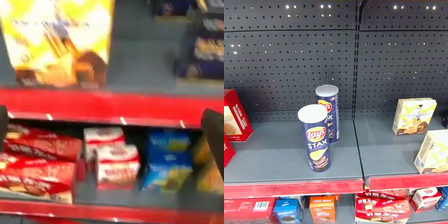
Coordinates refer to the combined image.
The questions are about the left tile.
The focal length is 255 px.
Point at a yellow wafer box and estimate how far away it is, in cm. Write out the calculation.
Location: (52, 34)
Edges: (3, 35), (110, 35)
Span in pixels = 110 − 3 = 107 px
Actual span ≈ 11.3 cm
Depth = focal length × actual span ÷ span in pixels = 255 × 11.3 ÷ 107 = 26.9 cm
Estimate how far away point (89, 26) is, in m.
0.26
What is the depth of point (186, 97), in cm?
32.8
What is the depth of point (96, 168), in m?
0.61
